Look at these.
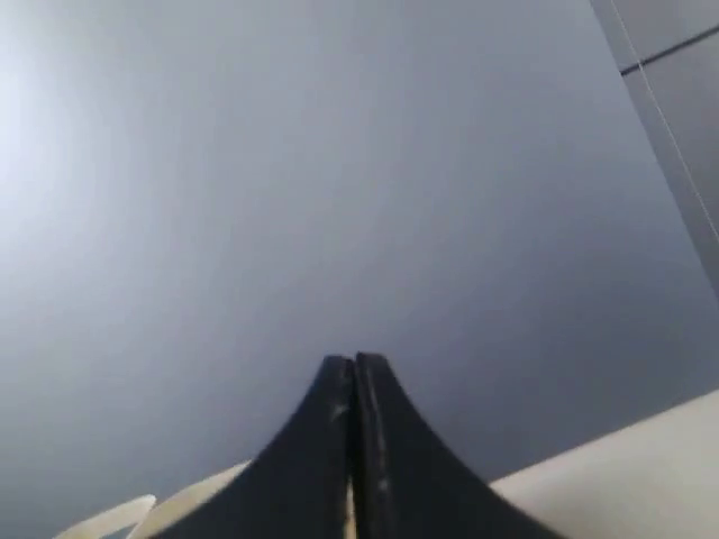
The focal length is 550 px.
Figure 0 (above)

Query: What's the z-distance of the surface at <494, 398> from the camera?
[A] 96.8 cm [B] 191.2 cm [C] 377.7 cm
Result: A
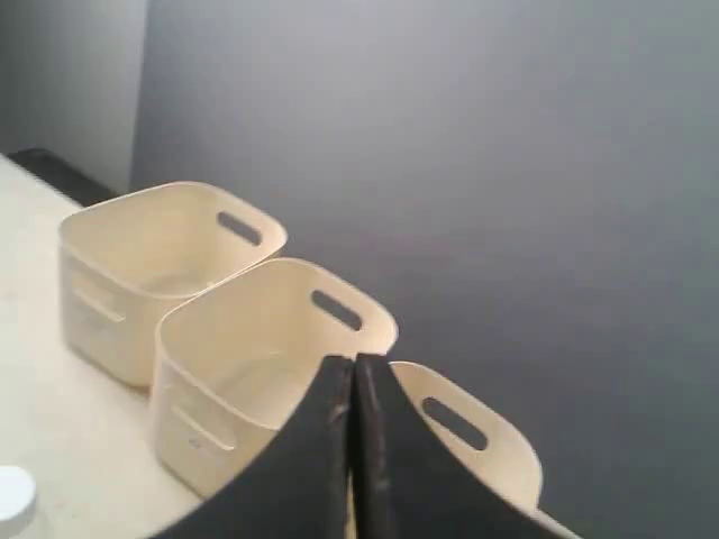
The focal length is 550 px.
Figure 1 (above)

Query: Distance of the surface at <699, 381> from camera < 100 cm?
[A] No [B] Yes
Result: B
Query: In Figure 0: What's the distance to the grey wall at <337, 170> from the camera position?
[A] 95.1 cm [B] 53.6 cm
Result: A
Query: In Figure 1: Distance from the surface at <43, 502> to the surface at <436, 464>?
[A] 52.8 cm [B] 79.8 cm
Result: A
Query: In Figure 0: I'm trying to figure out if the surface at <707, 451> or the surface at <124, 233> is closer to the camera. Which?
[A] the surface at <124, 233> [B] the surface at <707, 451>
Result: B
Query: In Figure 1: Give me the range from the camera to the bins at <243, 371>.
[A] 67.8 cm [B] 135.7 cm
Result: A
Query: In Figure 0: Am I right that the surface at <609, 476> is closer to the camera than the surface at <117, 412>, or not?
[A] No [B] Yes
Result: B
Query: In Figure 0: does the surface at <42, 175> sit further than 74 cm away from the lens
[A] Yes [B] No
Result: A
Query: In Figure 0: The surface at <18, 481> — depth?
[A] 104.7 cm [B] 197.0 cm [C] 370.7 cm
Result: A
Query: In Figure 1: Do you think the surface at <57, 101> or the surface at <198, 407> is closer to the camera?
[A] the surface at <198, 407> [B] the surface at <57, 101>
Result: A
